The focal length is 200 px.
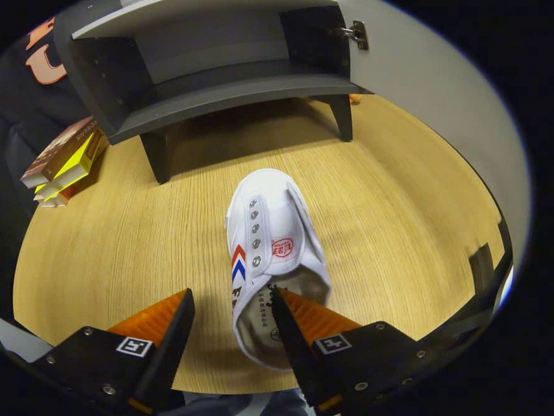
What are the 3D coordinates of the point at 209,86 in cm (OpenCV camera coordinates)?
(-9.9, -23.3, 27.1)

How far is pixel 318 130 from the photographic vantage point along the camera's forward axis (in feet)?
1.250

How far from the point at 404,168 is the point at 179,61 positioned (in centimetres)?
57.3

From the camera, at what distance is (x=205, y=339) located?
16.1cm

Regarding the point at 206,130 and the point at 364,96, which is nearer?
the point at 206,130

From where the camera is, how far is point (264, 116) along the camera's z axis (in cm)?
43.0

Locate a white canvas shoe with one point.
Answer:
(273, 226)

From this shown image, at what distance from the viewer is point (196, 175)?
312mm

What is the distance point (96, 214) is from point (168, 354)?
354 mm

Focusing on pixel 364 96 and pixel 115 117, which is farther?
pixel 364 96

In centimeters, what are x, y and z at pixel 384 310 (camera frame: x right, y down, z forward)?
(12.6, 12.4, 17.6)

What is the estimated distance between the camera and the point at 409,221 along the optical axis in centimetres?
24.5

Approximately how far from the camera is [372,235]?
23.5cm

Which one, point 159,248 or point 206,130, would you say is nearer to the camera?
point 159,248

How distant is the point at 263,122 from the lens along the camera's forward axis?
1.347 ft

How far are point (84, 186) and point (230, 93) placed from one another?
1.370 feet

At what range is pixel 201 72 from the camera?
370 mm

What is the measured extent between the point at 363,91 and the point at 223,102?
22.5cm

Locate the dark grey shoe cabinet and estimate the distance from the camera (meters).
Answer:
(228,95), 0.232 meters
